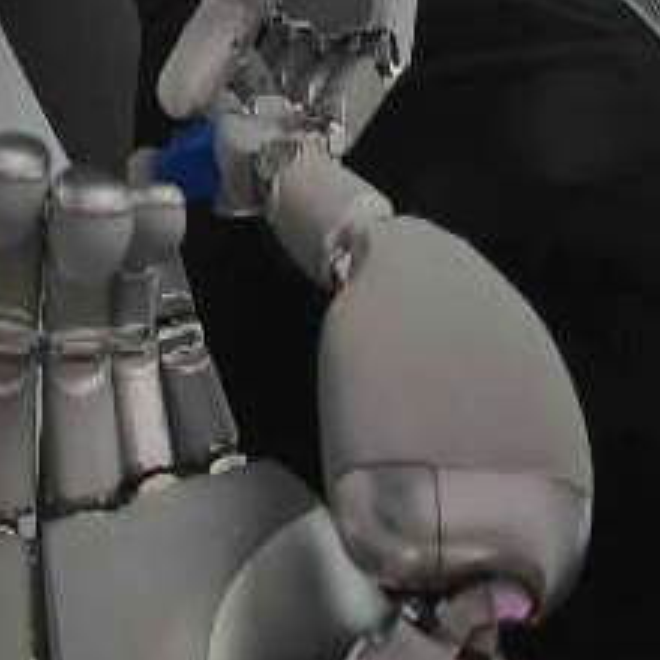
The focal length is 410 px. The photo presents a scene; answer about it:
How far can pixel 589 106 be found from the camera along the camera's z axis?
862 millimetres

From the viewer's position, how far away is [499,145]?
0.80 m

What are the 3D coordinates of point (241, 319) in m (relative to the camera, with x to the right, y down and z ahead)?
(-0.151, -0.013, 0.691)

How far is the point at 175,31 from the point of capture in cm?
90.2

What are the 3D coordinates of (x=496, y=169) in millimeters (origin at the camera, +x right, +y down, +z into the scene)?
(347, -245, 778)

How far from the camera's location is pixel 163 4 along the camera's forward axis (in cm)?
95.7

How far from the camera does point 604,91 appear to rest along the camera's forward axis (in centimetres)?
88.6

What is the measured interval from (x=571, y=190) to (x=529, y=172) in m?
0.10

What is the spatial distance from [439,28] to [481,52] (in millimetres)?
125

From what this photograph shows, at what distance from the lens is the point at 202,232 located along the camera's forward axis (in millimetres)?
741

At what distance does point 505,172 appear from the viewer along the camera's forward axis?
777 millimetres

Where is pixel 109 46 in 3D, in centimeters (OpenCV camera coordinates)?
(-25.5, -26.4, 38.0)

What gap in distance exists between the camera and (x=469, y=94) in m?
0.86

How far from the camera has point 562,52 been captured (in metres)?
0.93

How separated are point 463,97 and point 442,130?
0.376 feet

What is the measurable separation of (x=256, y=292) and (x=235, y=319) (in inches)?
2.13
